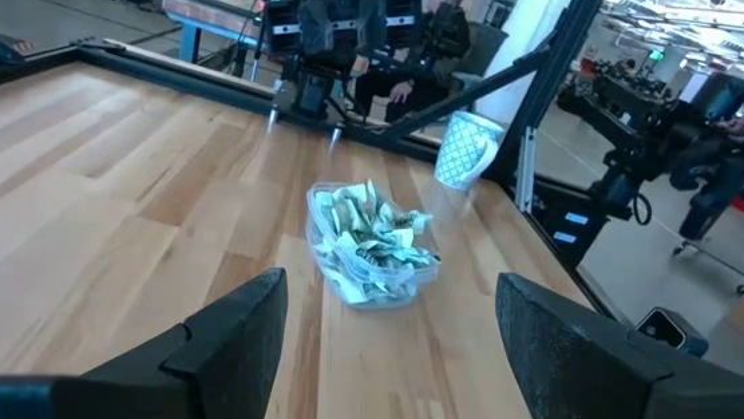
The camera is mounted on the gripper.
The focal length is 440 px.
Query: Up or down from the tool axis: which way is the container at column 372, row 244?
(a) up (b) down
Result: (b) down
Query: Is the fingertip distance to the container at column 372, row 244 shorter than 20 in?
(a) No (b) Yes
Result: (b) Yes
